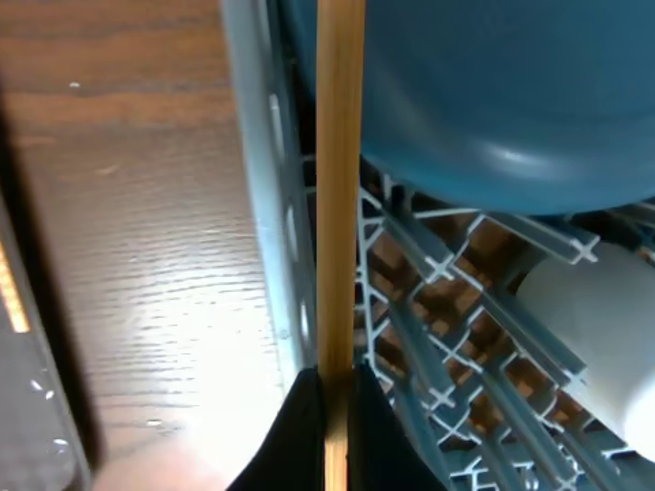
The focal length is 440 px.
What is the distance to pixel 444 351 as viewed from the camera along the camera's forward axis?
0.25m

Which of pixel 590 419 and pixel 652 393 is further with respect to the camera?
pixel 590 419

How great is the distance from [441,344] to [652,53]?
167mm

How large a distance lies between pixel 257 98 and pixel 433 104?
52 mm

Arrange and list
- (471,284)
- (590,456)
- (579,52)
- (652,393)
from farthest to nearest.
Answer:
(590,456), (471,284), (652,393), (579,52)

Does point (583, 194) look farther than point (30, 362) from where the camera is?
No

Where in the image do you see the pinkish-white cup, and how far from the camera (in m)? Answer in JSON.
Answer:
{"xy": [637, 349], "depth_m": 0.177}

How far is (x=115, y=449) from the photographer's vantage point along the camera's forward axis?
279 millimetres

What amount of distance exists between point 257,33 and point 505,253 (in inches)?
7.30

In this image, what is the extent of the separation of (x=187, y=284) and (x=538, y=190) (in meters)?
0.18

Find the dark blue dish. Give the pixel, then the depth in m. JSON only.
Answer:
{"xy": [549, 97], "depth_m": 0.130}

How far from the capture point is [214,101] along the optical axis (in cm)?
22.0

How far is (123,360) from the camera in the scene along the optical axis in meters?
0.26

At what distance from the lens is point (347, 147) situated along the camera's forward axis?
0.08 meters

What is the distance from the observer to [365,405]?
0.07 meters

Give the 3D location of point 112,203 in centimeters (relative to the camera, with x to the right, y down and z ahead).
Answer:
(-11.3, -2.2, 23.2)

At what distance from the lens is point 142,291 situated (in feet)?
0.81

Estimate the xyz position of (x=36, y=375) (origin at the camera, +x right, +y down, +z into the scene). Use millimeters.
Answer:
(-170, 76, 256)

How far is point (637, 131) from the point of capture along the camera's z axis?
5.17 inches
